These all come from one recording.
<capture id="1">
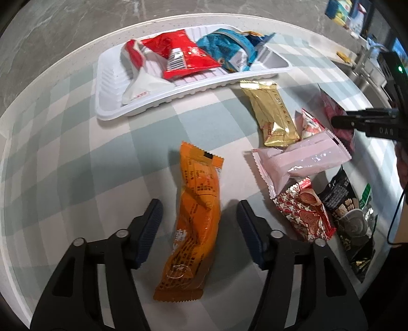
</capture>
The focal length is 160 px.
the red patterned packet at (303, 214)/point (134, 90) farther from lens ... point (134, 90)
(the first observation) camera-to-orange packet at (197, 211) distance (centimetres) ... 10.2
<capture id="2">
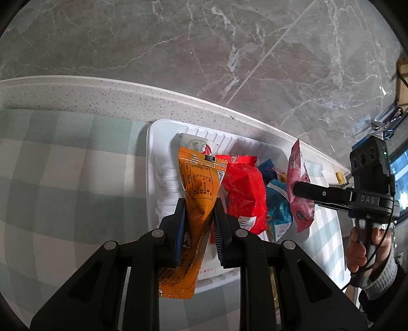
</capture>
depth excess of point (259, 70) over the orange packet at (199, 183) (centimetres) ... 6.3
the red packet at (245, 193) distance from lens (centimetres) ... 17.5
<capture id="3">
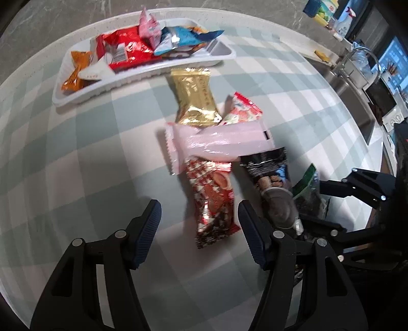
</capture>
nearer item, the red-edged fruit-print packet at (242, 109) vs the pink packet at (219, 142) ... pink packet
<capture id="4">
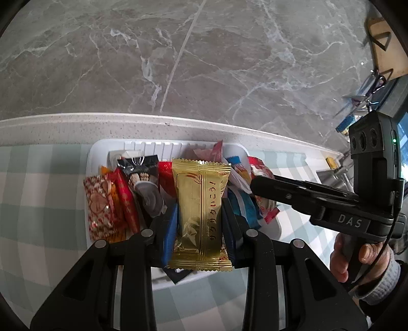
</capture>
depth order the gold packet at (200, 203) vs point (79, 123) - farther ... point (79, 123)
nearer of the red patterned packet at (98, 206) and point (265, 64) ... red patterned packet at (98, 206)
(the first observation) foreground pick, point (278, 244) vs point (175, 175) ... point (278, 244)
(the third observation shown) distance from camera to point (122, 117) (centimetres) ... 15.5
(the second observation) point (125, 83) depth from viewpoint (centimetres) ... 15.7
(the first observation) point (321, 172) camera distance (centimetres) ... 13.8
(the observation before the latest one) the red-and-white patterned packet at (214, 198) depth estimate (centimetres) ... 11.9
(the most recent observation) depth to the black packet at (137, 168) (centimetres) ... 16.7
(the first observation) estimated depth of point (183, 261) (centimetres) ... 8.9
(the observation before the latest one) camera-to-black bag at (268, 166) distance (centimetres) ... 12.9
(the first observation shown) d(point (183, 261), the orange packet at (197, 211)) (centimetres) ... 3.5
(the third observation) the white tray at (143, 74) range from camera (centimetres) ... 16.9
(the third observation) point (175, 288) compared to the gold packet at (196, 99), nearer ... point (175, 288)
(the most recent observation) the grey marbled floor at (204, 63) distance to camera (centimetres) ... 17.2
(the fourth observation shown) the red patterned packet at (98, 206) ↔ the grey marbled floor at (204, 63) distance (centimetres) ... 20.6
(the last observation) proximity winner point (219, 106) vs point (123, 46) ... point (123, 46)
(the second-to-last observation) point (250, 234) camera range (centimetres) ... 8.3
